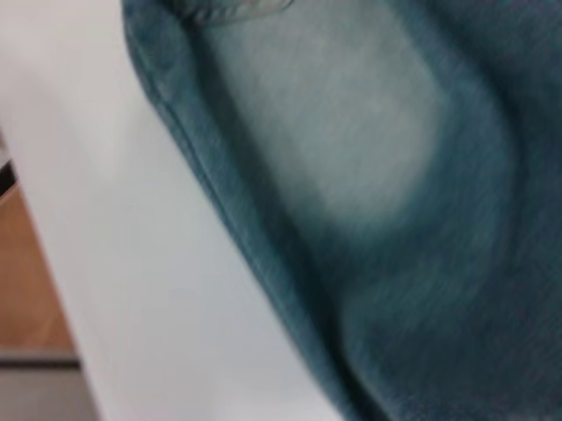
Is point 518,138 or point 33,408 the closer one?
point 518,138

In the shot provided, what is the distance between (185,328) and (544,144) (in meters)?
0.179

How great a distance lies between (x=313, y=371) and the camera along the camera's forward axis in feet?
0.741

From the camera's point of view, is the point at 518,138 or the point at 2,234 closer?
the point at 518,138

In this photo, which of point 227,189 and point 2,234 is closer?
point 227,189

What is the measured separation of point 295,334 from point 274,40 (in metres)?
0.150

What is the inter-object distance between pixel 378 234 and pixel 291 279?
0.044 meters

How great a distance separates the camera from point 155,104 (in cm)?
29.3

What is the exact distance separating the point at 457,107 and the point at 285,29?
99mm

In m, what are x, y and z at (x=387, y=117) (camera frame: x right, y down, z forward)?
(0.046, -0.043, 0.244)

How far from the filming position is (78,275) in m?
0.291

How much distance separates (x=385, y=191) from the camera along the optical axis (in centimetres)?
23.6

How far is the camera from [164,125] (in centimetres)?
28.9

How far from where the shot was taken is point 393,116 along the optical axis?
9.56 inches

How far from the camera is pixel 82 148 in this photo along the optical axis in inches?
12.31

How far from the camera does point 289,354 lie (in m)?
0.232

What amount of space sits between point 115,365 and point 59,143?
0.139 m

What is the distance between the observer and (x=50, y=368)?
2.116ft

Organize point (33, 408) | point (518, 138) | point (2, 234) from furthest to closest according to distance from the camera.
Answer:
point (2, 234) → point (33, 408) → point (518, 138)

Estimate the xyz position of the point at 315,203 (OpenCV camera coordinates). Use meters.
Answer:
(0.013, -0.004, 0.248)

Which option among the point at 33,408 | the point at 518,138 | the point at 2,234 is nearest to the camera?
the point at 518,138

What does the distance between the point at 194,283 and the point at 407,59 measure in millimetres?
147

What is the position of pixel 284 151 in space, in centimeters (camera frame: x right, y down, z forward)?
(-0.1, -3.0, 26.0)
